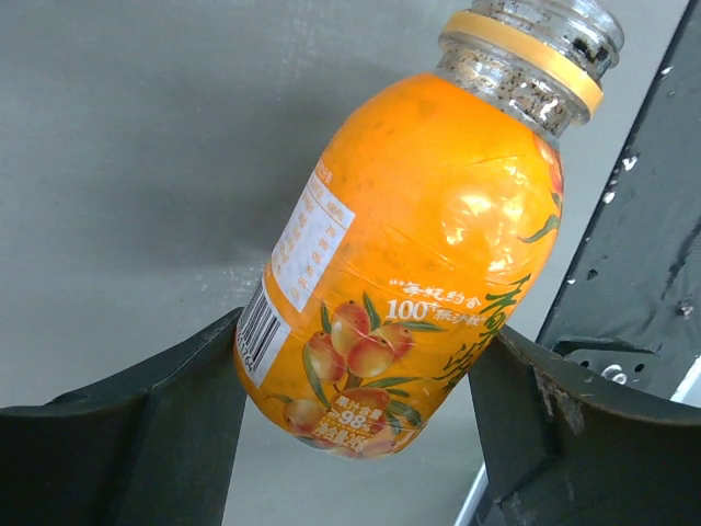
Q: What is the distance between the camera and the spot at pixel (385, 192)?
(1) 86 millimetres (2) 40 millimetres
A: (1)
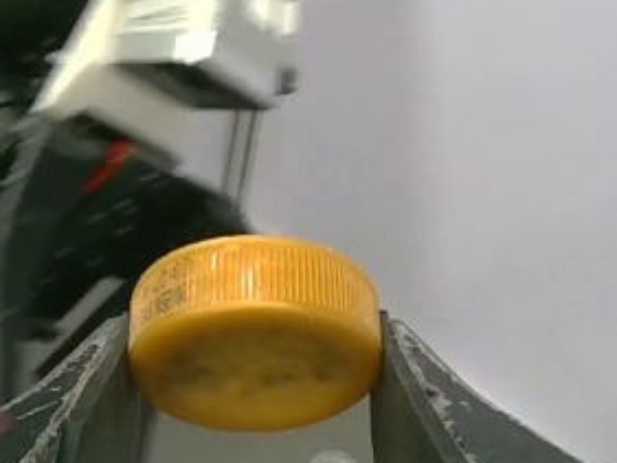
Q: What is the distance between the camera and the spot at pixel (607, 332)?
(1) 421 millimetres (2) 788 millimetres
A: (2)
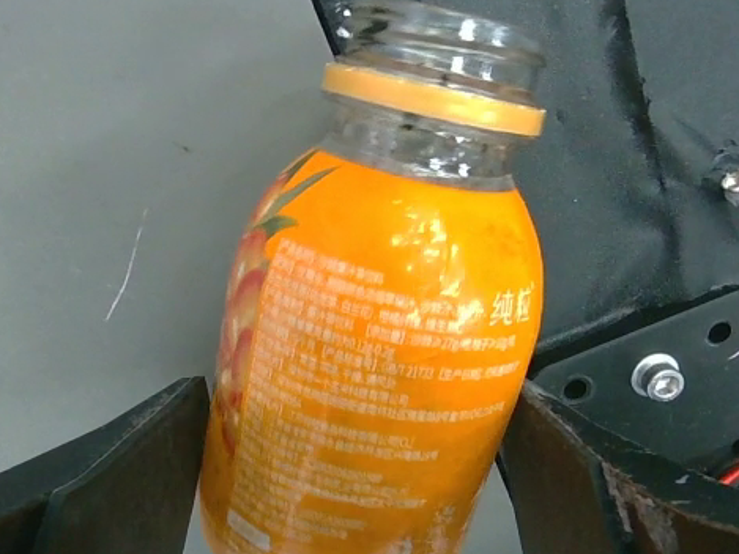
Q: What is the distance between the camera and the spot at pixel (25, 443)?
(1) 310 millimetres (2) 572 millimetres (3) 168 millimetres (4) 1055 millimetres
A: (3)
